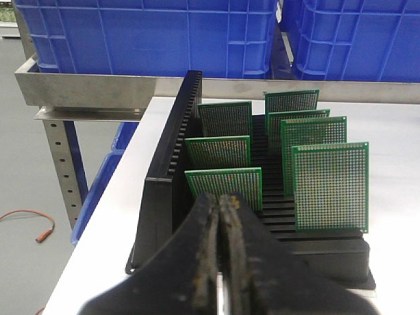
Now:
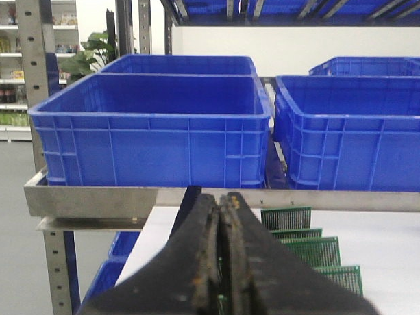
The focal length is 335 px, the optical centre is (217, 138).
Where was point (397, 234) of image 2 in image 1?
[401, 124]
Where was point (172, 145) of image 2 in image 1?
[169, 28]
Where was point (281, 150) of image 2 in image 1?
[288, 40]
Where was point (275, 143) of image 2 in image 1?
[282, 32]
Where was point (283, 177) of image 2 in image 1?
[288, 68]
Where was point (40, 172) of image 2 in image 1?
[30, 59]
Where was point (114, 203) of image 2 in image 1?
[111, 92]
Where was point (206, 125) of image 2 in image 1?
[207, 4]
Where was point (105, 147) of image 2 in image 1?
[96, 30]
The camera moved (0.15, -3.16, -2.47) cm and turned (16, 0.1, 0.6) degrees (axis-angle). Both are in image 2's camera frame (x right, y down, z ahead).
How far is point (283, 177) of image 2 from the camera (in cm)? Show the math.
Match in image 1: (288, 68)
Lens distortion: small
Corrected for the turn = (288, 68) rotated by (-16, -0.1, -0.6) degrees = (286, 162)
Shift in y = 162 − 177 = -15 px
Pixels from centre = 162 − 138 = 24 px
Depth = (focal length × move down − pixels from centre × move ahead) ÷ shift = (335 × (-3.16) − 24 × (-2.47)) ÷ (-15) = (-1058.6 − (-59.28)) ÷ (-15) = -999.32 ÷ (-15) = 66.6 cm
